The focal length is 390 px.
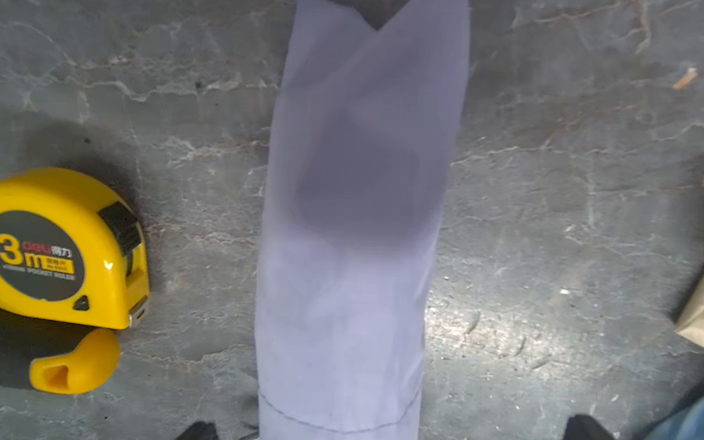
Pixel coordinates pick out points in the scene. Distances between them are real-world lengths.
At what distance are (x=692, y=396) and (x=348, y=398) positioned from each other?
176 mm

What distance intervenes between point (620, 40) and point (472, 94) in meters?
0.055

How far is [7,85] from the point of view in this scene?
0.515 feet

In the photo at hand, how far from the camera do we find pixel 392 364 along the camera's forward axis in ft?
0.390

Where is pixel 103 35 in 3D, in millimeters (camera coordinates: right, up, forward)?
(-87, 61, 148)

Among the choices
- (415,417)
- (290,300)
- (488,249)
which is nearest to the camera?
(290,300)

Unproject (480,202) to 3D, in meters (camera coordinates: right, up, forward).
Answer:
(0.053, 0.007, 0.154)

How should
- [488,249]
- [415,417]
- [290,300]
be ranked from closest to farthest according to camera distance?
[290,300] < [415,417] < [488,249]

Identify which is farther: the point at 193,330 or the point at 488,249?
the point at 193,330

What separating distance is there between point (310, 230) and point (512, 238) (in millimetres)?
94

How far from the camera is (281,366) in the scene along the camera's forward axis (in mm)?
126

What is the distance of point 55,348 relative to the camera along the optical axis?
16.2 centimetres

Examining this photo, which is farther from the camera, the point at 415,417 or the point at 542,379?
the point at 542,379

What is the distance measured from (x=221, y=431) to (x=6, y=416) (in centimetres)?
10.6

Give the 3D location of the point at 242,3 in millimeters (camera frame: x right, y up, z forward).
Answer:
(-37, 71, 140)

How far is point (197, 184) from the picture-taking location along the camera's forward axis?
0.162 m

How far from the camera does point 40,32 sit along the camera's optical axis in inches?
5.90

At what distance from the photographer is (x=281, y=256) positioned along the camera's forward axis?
0.367ft

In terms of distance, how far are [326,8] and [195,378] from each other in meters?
0.164

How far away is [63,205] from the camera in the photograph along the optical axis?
0.143 meters

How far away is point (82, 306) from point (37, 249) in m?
0.024

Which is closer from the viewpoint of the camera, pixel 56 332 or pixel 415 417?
pixel 415 417

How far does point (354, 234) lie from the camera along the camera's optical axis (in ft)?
0.346
